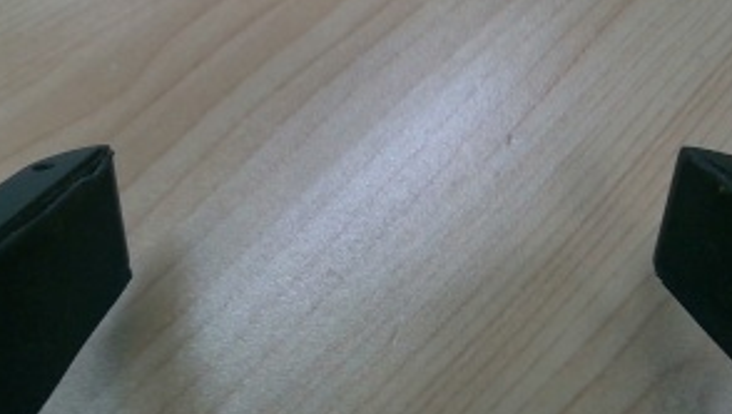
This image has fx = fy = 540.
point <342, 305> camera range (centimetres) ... 10.5
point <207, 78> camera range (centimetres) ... 12.4
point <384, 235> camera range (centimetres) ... 11.0
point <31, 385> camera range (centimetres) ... 6.7
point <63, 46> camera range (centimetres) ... 12.6
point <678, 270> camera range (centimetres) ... 8.7
